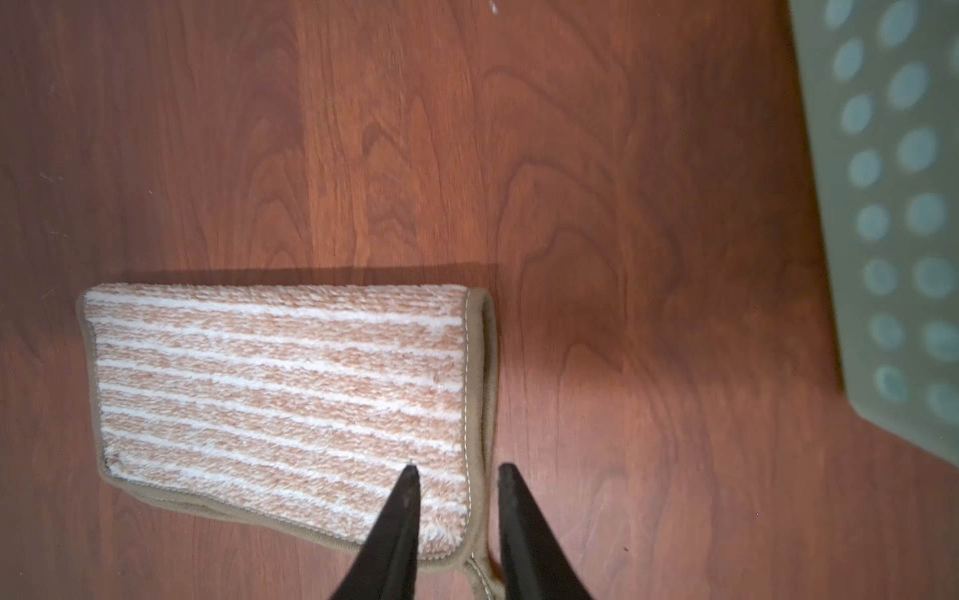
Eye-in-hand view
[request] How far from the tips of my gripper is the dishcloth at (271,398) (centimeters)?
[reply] roughly 13.8 centimeters
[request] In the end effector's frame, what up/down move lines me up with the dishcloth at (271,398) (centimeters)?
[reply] down: 3.9 centimeters
